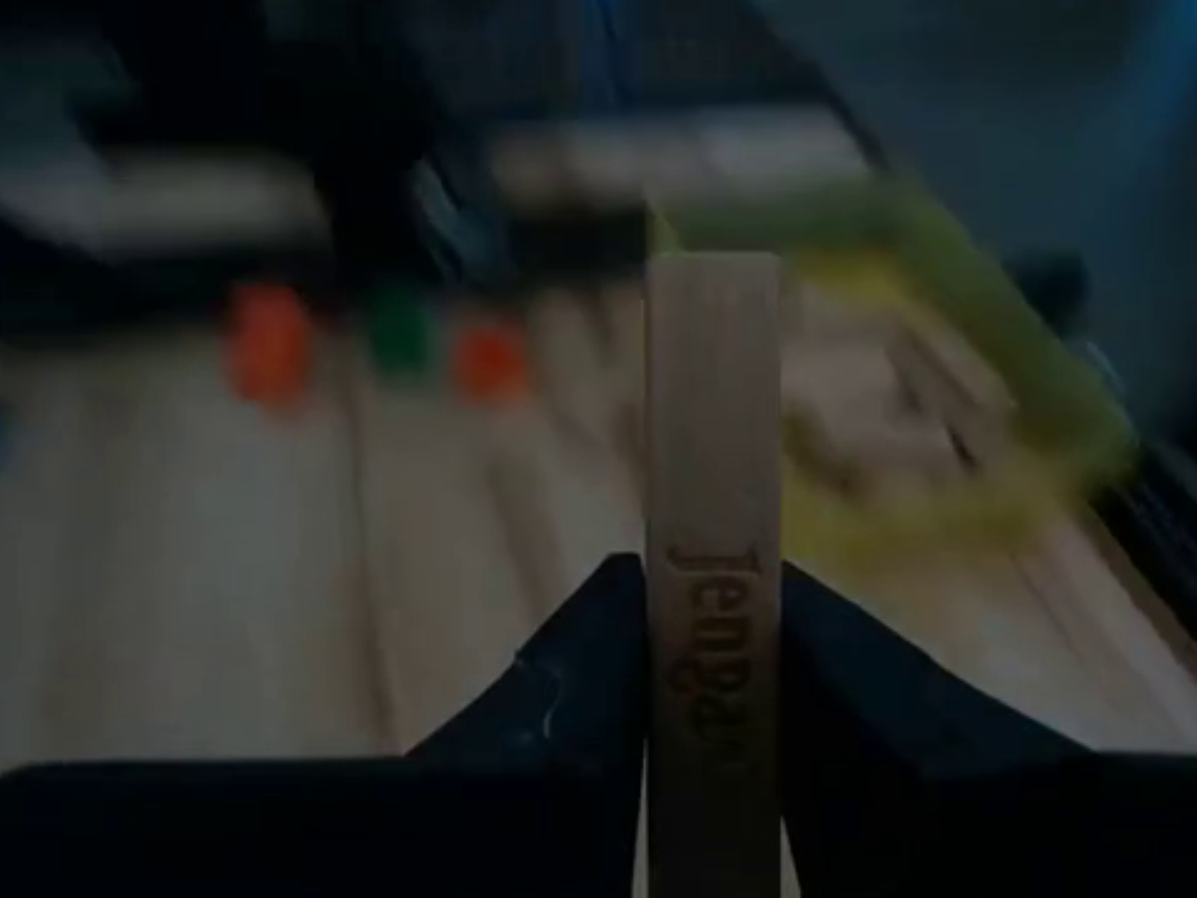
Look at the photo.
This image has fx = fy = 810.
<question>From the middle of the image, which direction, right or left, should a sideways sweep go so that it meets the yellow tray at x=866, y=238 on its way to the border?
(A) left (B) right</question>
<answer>B</answer>
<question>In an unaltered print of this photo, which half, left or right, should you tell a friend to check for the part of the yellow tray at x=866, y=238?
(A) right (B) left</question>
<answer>A</answer>
